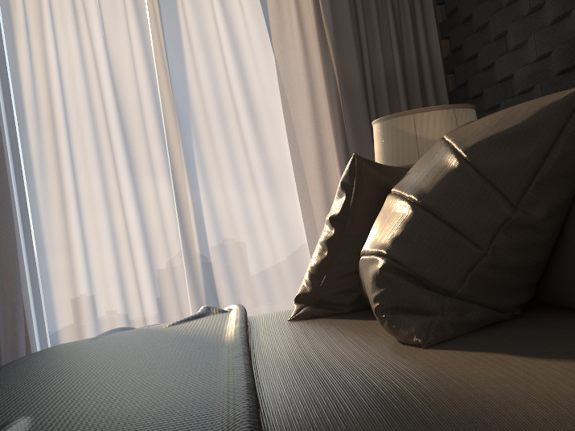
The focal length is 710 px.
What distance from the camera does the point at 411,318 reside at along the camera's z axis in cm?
118

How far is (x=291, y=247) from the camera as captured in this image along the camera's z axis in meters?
3.96

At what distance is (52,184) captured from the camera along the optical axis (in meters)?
3.64

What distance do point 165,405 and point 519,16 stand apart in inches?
105

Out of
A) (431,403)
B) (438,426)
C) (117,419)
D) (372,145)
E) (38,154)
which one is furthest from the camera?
(372,145)

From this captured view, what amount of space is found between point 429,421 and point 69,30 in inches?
135

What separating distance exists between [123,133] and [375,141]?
4.96 ft

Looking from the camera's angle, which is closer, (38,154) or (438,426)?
(438,426)

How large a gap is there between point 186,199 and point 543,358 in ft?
9.82

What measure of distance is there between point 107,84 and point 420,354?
10.2 feet

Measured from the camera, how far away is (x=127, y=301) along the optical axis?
12.1 feet

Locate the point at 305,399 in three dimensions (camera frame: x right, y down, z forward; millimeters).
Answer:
(23, 242, 926)

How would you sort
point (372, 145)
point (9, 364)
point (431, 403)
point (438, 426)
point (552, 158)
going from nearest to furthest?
point (438, 426), point (431, 403), point (552, 158), point (9, 364), point (372, 145)

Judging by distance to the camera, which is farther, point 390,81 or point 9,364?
point 390,81

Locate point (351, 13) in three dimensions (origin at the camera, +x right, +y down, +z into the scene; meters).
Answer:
(0.38, -1.17, 4.12)

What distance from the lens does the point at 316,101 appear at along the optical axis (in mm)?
3958

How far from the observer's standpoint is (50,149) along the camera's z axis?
3649 mm

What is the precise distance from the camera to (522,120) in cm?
118

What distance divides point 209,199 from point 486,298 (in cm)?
277

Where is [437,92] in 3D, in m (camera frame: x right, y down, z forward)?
(0.88, -0.72, 4.12)

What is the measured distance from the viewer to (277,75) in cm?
398

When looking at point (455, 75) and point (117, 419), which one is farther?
point (455, 75)

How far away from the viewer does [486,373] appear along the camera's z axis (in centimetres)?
90
